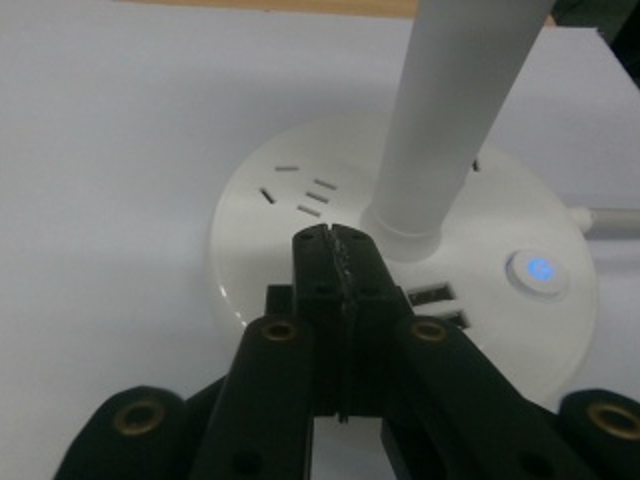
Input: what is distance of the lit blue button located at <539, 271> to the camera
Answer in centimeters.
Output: 13.0 cm
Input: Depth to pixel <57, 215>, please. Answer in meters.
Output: 0.164 m
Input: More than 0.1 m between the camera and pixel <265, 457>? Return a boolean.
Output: False
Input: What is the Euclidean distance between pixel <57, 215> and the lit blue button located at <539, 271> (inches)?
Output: 6.8 in
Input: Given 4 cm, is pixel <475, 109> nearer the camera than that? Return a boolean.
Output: False
